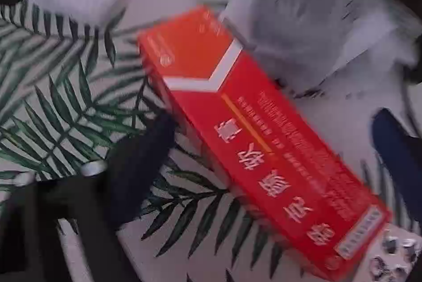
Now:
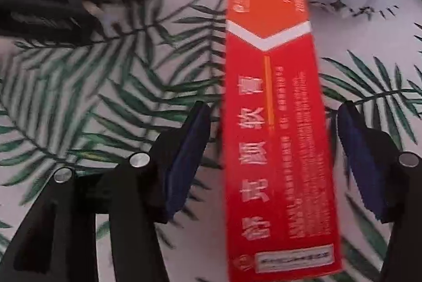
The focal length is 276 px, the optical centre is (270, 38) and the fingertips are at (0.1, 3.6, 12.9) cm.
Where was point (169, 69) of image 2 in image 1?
[100, 87]
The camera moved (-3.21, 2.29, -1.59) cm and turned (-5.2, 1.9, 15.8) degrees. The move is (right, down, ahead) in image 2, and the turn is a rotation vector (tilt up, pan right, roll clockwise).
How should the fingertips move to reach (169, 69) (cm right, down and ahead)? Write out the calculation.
Match in image 1: (100, 87)
Lens distortion: too large to triangulate
Estimated depth ≈ 14.5 cm
Right of the camera ≈ -5.6 cm
Down from the camera ≈ 1.7 cm
From the fingertips = (right, down, depth) - fingertips = (-5.6, 1.7, 14.5) - (0.1, 3.6, 12.9) = (-5.7, -1.9, 1.6) cm
Between the fingers? no
